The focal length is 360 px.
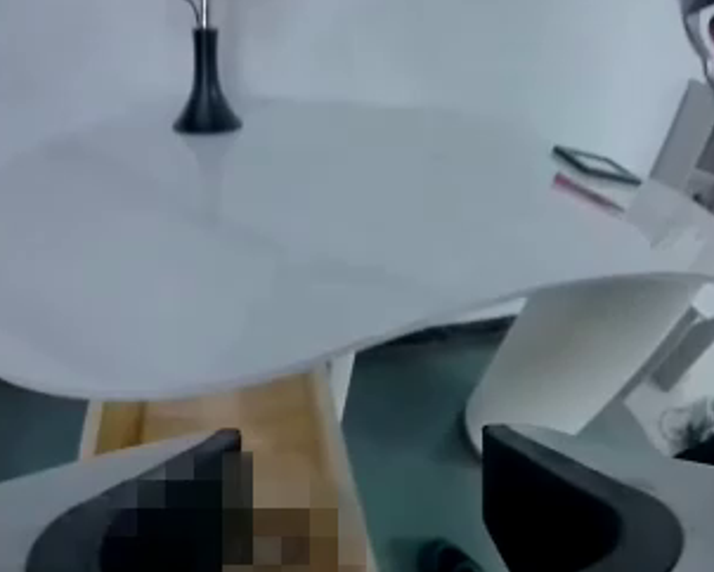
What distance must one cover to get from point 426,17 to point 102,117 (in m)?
0.65

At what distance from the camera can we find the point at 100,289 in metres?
0.21

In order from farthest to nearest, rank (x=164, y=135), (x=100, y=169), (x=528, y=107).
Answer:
(x=528, y=107) > (x=164, y=135) > (x=100, y=169)

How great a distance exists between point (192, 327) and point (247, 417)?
23.4cm

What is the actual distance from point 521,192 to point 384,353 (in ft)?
2.72

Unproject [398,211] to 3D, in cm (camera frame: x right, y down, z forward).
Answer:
(4.1, -7.4, 34.7)

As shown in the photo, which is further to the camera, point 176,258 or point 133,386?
point 176,258

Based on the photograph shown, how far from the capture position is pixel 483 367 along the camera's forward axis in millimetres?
1187

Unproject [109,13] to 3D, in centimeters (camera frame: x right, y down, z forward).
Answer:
(-42.0, -45.3, 43.1)

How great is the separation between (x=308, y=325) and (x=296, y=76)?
0.57 metres

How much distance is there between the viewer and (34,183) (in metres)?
0.30

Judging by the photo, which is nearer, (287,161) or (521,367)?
(287,161)

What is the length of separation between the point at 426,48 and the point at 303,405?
2.218 ft

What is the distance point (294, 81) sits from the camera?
605 millimetres

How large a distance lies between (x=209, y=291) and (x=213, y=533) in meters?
0.18

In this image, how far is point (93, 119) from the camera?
1.769 ft

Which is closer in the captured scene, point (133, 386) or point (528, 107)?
point (133, 386)

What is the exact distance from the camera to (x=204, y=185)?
333 millimetres

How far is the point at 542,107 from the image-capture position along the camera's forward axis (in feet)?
2.49

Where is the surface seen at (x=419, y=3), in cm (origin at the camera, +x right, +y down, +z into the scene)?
(12.0, -53.1, 55.3)

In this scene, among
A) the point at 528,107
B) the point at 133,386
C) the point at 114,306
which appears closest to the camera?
the point at 133,386

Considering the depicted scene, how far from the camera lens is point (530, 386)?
2.358 feet

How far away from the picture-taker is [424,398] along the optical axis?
107.1 centimetres
